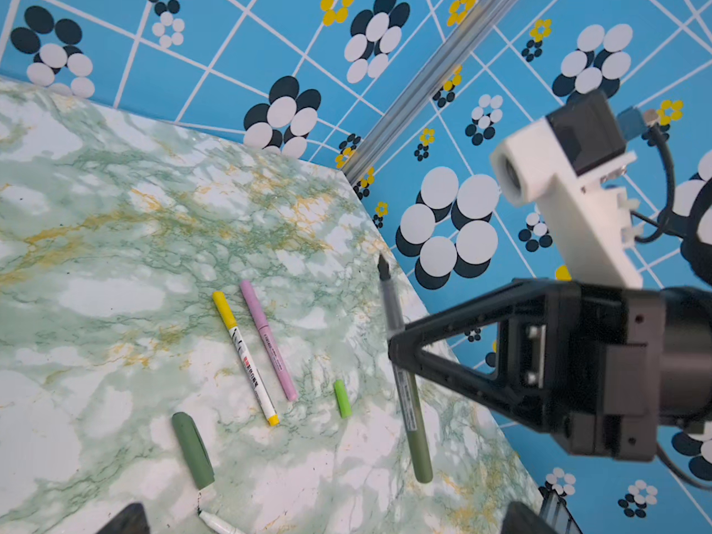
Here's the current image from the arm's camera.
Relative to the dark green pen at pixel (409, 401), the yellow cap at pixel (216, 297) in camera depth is farther.
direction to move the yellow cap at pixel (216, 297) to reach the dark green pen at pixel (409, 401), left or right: right
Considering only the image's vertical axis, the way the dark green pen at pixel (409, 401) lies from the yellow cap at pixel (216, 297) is down.
